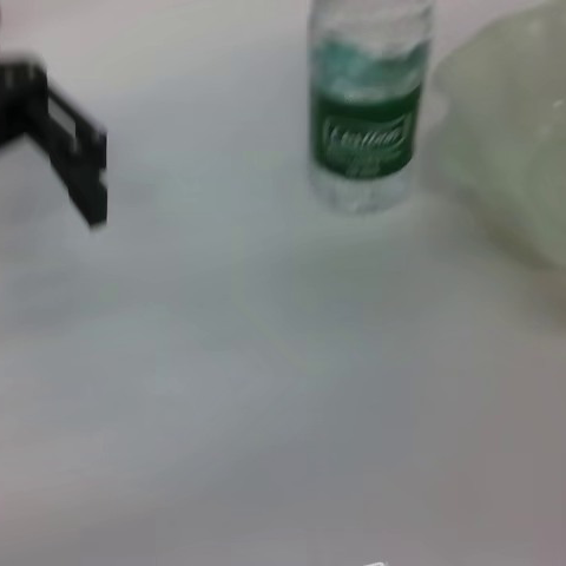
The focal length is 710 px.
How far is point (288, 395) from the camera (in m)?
0.339
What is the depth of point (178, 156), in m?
0.451
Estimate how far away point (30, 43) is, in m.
0.541
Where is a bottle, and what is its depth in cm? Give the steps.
Pixel: (368, 44)
Edge pixels: (311, 107), (419, 107)
Apparent span = 419 - 311 = 108 px
Actual span ≈ 5.4 cm
Depth = focal length · actual span / apparent span = 710 · 5.4 / 108 = 35.5 cm
